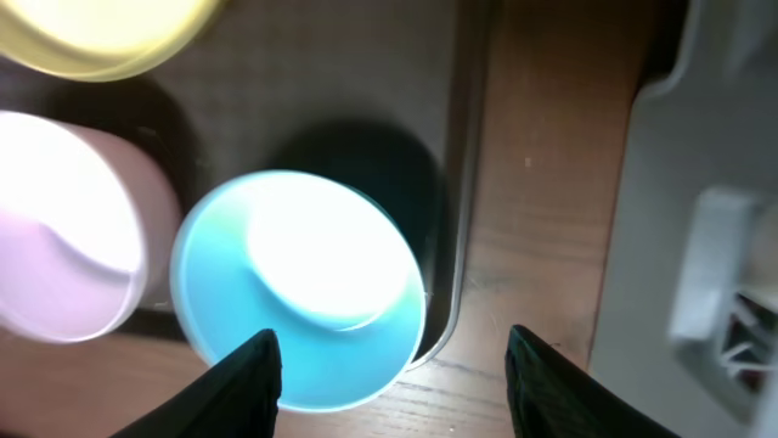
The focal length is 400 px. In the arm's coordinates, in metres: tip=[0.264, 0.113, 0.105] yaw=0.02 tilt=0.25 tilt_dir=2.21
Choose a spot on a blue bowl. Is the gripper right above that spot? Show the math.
Blue bowl: pixel (344, 364)
Going straight down, the gripper lands at: (412, 261)
Gap right in the image ≈ -0.037 m
Gap up in the image ≈ -0.067 m
Image right, in the arm's axes = (cos(yaw), sin(yaw)) = (cos(0.02), sin(0.02)) = (1.000, 0.020)
Image up, in the arm's axes = (-sin(yaw), cos(yaw)) = (-0.020, 1.000)
Move = gap right · image right + gap up · image up = -0.037 · (1.000, 0.020) + (-0.067) · (-0.020, 1.000) = (-0.036, -0.068) m
New position = tip + move = (0.264, 0.113) + (-0.036, -0.068) = (0.228, 0.045) m
Length of the move = √((-0.036)² + (-0.068)²) = 0.077 m
Lined up (within 0.02 m)? 0.077 ≥ 0.02, so no
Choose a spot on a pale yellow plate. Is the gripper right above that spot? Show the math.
Pale yellow plate: pixel (85, 40)
Going straight down, the gripper lands at: (412, 261)
Gap right in the image ≈ -0.181 m
Gap up in the image ≈ 0.101 m
Image right, in the arm's axes = (cos(yaw), sin(yaw)) = (cos(0.02), sin(0.02)) = (1.000, 0.020)
Image up, in the arm's axes = (-sin(yaw), cos(yaw)) = (-0.020, 1.000)
Move = gap right · image right + gap up · image up = -0.181 · (1.000, 0.020) + 0.101 · (-0.020, 1.000) = (-0.183, 0.097) m
New position = tip + move = (0.264, 0.113) + (-0.183, 0.097) = (0.081, 0.210) m
Length of the move = √((-0.183)² + 0.097²) = 0.207 m
Lined up (within 0.02 m)? 0.207 ≥ 0.02, so no
